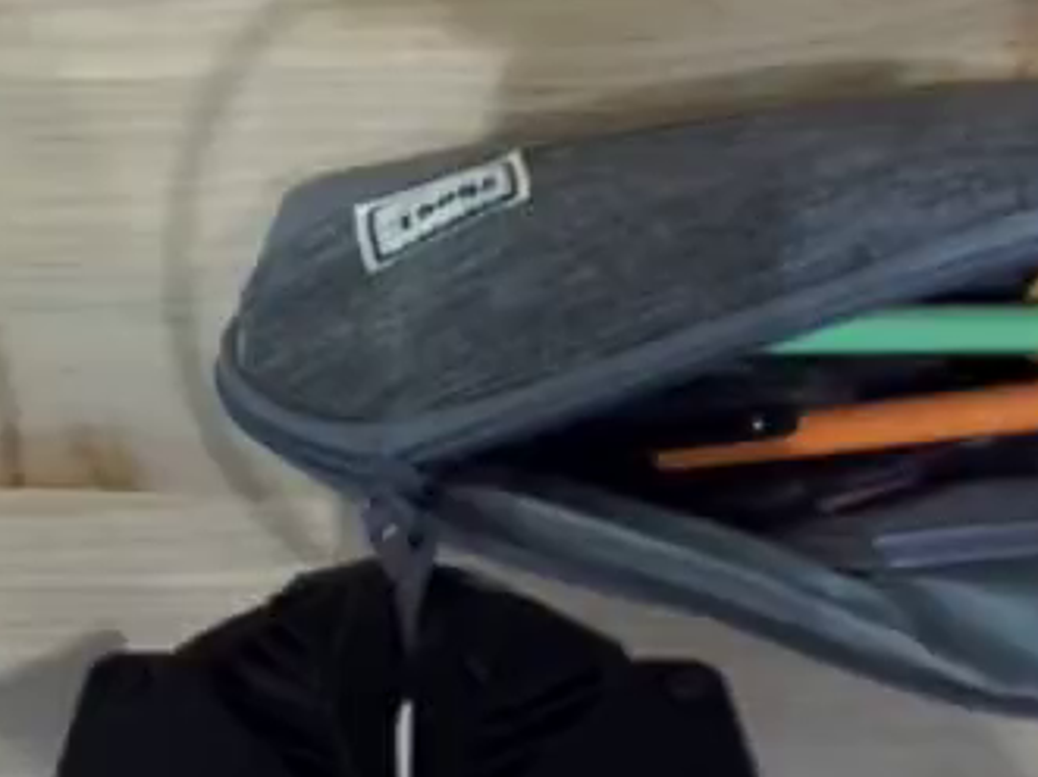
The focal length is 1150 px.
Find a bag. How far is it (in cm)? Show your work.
Location: (512, 299)
Edge pixels: (758, 631), (822, 105)
Size in the image = √((822 − 758)² + (631 − 105)²) = 530 px
Physical size ≈ 10.5 cm
Depth = focal length × physical size ÷ size in the image = 1150 × 10.5 ÷ 530 = 22.8 cm
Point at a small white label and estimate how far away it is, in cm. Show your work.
Location: (406, 217)
Edge pixels: (358, 241), (526, 165)
Size in the image = √((526 − 358)² + (241 − 165)²) = 184 px
Physical size ≈ 3.7 cm
Depth = focal length × physical size ÷ size in the image = 1150 × 3.7 ÷ 184 = 23.1 cm
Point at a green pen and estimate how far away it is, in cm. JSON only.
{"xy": [1033, 327], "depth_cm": 23.4}
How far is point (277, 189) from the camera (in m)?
0.283
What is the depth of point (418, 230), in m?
0.231
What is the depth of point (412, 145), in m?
0.277
